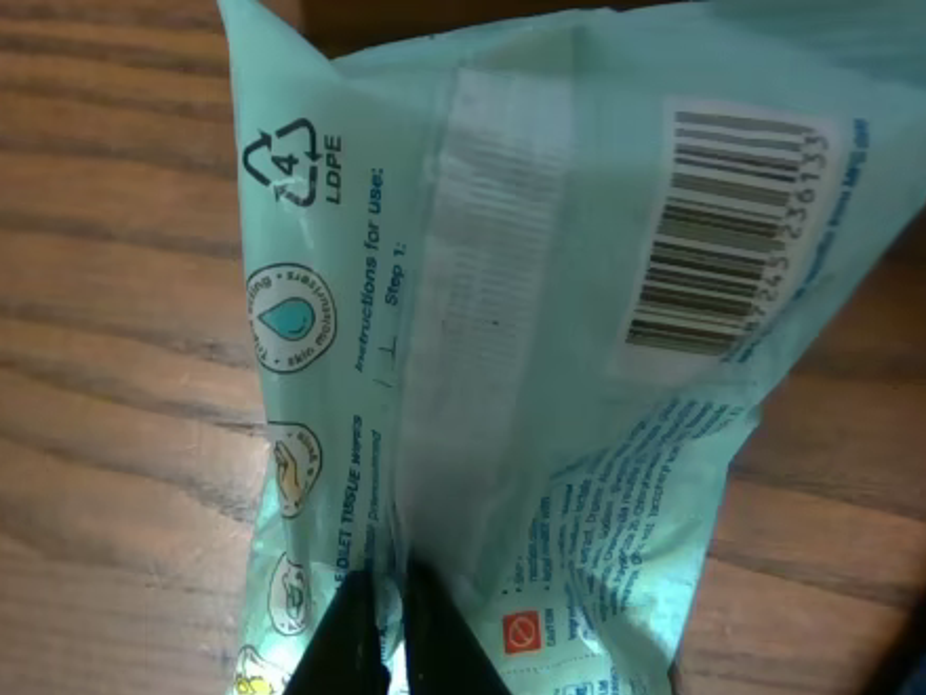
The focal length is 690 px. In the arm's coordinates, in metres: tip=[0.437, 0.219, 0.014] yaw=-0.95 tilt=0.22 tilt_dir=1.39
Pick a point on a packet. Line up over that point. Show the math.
Packet: pixel (579, 201)
Going straight down, the gripper lands at: (379, 605)
Gap right in the image ≈ 0.024 m
Gap up in the image ≈ 0.058 m
Image right, in the arm's axes = (cos(yaw), sin(yaw)) = (cos(-0.95), sin(-0.95)) = (0.582, -0.813)
Image up, in the arm's axes = (-sin(yaw), cos(yaw)) = (0.813, 0.582)
Move = gap right · image right + gap up · image up = 0.024 · (0.582, -0.813) + 0.058 · (0.813, 0.582) = (0.061, 0.014) m
New position = tip + move = (0.437, 0.219) + (0.061, 0.014) = (0.498, 0.233) m
Length of the move = √(0.061² + 0.014²) = 0.063 m
Lined up already (within 0.02 m)? 0.063 ≥ 0.02, so no
